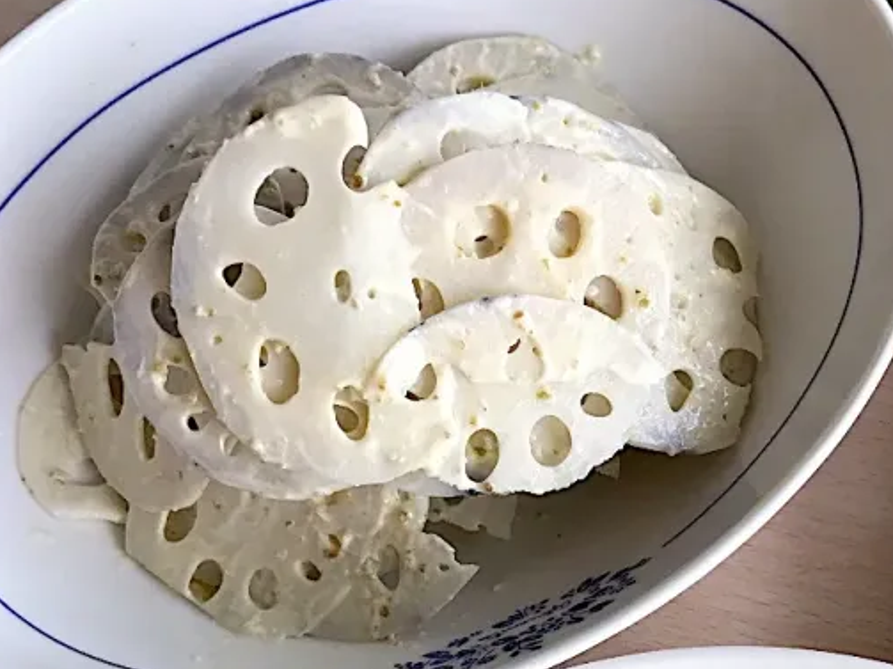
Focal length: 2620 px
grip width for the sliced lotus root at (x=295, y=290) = 5.7 centimetres
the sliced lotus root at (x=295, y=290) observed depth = 39.9 centimetres
